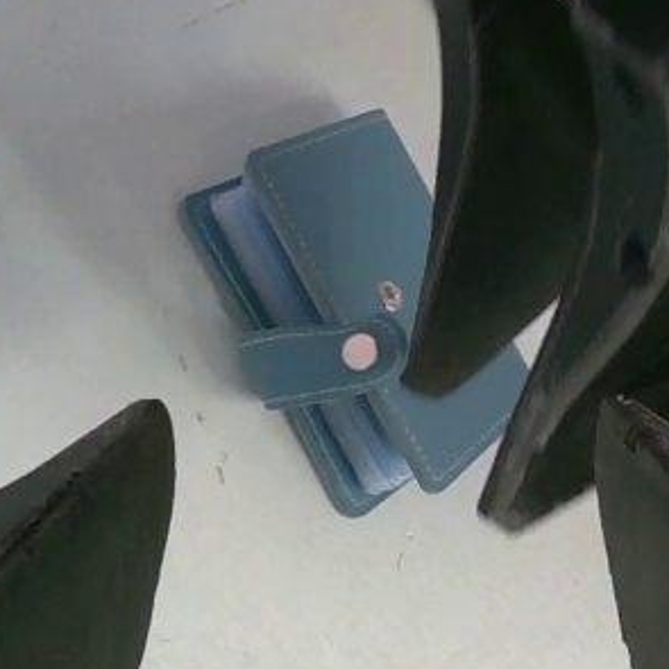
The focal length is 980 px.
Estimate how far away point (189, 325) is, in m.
0.27
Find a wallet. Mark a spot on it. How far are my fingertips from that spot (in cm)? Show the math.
Where the fingertips would meet: pixel (382, 419), depth ~ 14.9 cm
Wallet: pixel (305, 230), depth ~ 26.6 cm
Ahead = object depth - fingertip depth = 26.6 - 14.9 = 11.7 cm
Right of the fingertips ~ -2.2 cm
Down from the fingertips ~ -3.8 cm
Straight-line distance = sqrt(ahead**2 + right**2 + down**2) = sqrt(11.7**2 + (-2.2)**2 + (-3.8)**2) = 12.5 cm
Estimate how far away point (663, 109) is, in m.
0.13
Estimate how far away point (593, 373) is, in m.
0.17
